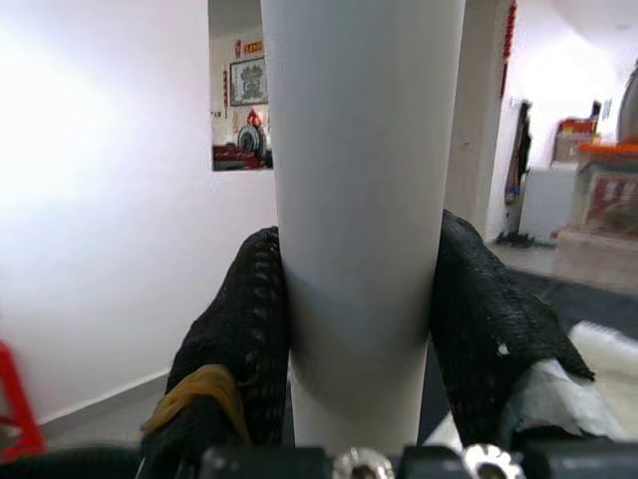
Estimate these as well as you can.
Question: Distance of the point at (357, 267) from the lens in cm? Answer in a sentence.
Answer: The depth is 7.0 cm.

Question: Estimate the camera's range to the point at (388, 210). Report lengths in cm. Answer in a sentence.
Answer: The camera is 6.6 cm from the point at (388, 210).

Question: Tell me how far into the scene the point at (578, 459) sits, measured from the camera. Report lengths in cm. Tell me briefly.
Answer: Somewhere near 5.3 cm.

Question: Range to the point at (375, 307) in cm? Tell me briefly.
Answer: Close to 7.3 cm.

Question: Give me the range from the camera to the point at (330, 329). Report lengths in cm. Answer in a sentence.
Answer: It's roughly 7.6 cm from the lens.

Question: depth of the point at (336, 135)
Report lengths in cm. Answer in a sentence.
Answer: The camera is 6.2 cm from the point at (336, 135).

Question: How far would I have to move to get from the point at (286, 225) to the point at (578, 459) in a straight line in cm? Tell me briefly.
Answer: Around 5.6 cm.

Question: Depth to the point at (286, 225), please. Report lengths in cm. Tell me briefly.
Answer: 7.5 cm.

